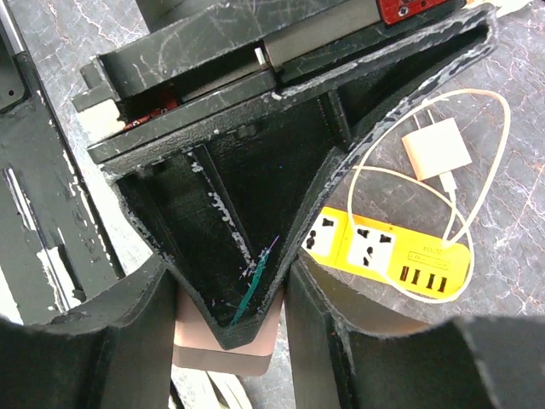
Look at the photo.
Prompt: From the camera's point of view, is pixel x=230, y=121 or pixel x=453, y=266 farther away? Reply in plain English.
Response: Of pixel x=453, y=266 and pixel x=230, y=121, the more remote from the camera is pixel x=453, y=266.

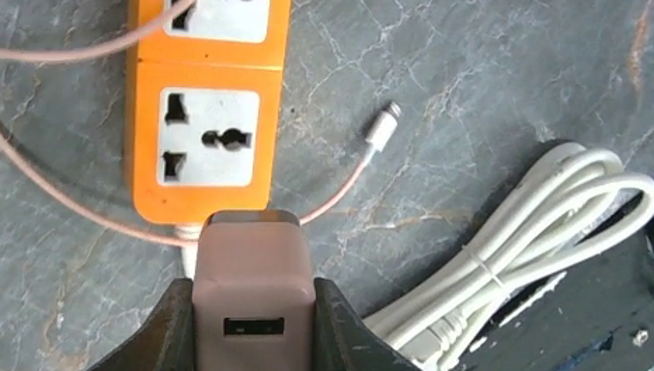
Prompt: From the camera's point of view, is pixel x=225, y=159 or pixel x=489, y=249 farther away? Reply in plain English.
Response: Of pixel x=489, y=249 and pixel x=225, y=159, the more remote from the camera is pixel x=489, y=249.

